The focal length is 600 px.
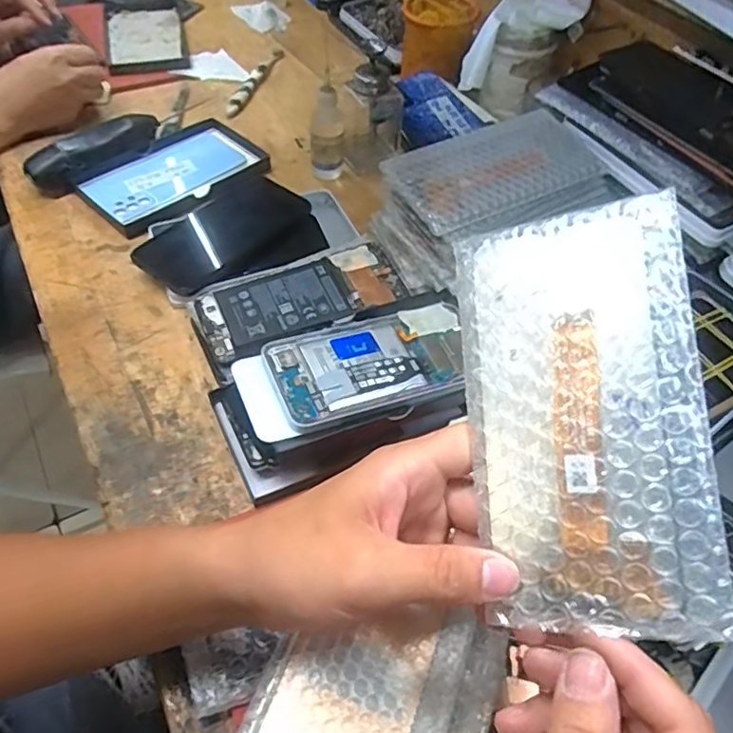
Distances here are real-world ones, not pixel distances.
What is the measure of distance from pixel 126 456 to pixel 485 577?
10.89 inches

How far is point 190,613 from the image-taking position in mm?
271

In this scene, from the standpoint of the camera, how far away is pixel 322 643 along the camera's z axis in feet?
1.022

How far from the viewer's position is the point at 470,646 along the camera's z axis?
0.317 m

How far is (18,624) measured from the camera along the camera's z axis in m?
0.282

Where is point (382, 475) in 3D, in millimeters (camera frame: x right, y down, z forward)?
(7, 47, 257)

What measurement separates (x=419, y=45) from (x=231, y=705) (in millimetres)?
656

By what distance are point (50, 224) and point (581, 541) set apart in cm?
53.5

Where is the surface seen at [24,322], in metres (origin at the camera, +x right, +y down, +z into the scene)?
(-0.446, -0.057, 0.780)

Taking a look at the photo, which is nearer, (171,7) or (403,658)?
(403,658)

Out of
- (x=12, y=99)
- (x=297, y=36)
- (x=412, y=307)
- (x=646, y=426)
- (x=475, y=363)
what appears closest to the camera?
(x=646, y=426)

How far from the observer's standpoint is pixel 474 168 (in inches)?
18.36

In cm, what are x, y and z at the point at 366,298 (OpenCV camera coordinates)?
(0.0, -5.4, 47.4)

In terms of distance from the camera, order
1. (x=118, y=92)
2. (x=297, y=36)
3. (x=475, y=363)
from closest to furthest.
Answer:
(x=475, y=363)
(x=118, y=92)
(x=297, y=36)

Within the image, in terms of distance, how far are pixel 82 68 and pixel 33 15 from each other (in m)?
0.150

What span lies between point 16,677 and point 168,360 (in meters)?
0.235

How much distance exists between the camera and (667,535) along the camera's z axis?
0.726 feet

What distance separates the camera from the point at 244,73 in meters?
0.735

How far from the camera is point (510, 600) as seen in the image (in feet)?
0.809

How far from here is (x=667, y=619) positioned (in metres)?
0.219

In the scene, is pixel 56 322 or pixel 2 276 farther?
pixel 2 276

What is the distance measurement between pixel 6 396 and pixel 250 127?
0.801 metres

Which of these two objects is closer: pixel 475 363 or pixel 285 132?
pixel 475 363
